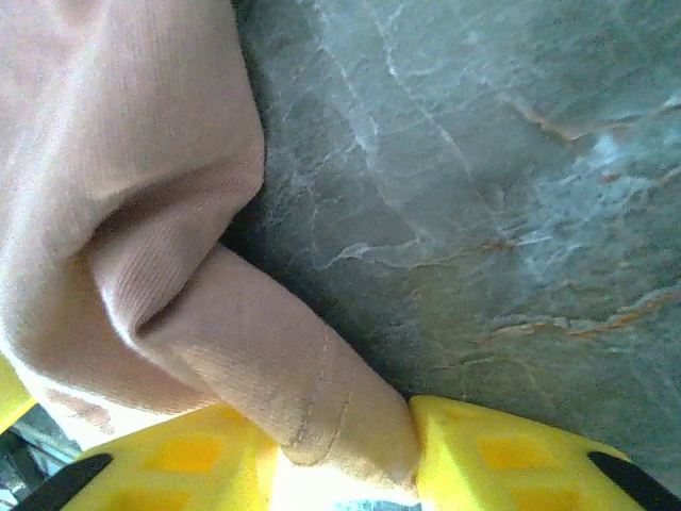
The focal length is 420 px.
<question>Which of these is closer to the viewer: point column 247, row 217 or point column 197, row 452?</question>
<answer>I'd say point column 197, row 452.</answer>
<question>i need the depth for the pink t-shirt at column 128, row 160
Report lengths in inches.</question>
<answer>That's 2.6 inches.</answer>
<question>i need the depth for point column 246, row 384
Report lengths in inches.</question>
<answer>Roughly 2.8 inches.</answer>
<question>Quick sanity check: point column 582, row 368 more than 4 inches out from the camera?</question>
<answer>no</answer>
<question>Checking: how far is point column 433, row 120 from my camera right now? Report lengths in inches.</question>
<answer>About 2.4 inches.</answer>
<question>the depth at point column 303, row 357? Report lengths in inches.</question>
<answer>Somewhere near 3.0 inches.</answer>
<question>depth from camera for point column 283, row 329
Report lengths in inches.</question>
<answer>The camera is 3.0 inches from point column 283, row 329.</answer>
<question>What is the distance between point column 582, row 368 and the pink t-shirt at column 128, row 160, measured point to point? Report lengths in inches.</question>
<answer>Around 3.1 inches, point to point.</answer>
